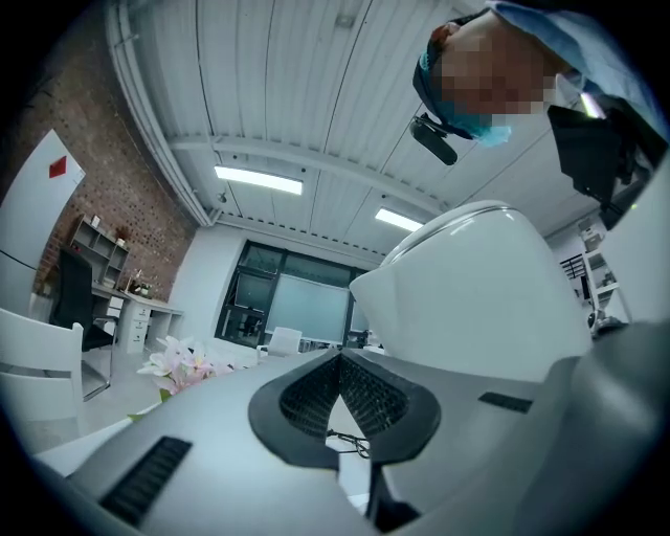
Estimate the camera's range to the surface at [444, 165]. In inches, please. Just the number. 56.6
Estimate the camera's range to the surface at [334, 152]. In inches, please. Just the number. 63.0
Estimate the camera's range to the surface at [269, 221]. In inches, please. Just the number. 122.6
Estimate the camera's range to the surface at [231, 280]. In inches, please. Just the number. 114.9
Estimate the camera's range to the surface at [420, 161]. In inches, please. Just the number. 58.7
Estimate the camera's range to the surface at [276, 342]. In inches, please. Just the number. 85.6
